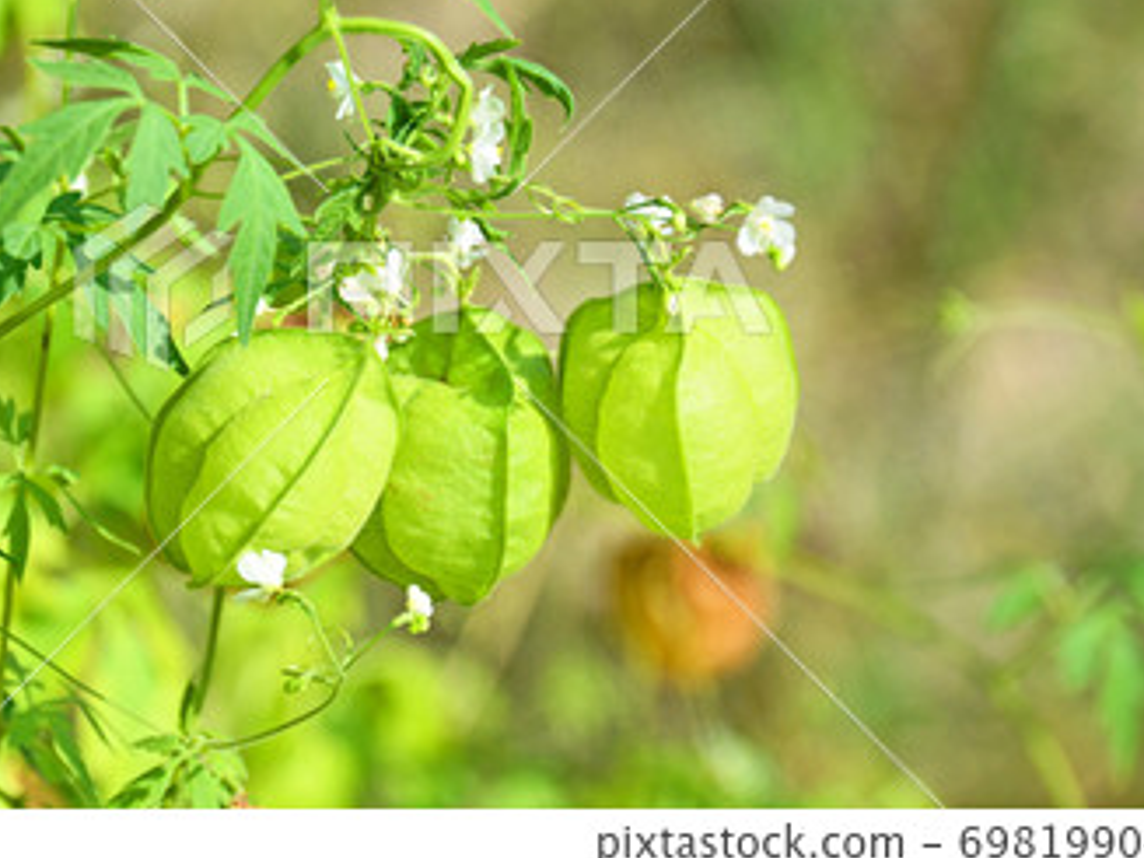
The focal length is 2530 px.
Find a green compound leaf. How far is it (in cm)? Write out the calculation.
Location: (253, 229)
Opposite edges: (246, 337), (260, 152)
Apparent size = √((260 − 246)² + (337 − 152)²) = 186 px
True size ≈ 1.9 cm
Distance from the camera = focal length × true size / apparent size = 2530 × 1.9 / 186 = 25.8 cm
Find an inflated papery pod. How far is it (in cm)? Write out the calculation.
Location: (467, 457)
Opposite edges: (446, 597), (491, 313)
Apparent size = √((491 − 446)² + (597 − 313)²) = 288 px
True size ≈ 3.3 cm
Distance from the camera = focal length × true size / apparent size = 2530 × 3.3 / 288 = 29.0 cm
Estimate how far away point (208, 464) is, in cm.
27.9
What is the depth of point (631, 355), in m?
0.29
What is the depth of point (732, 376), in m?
0.29
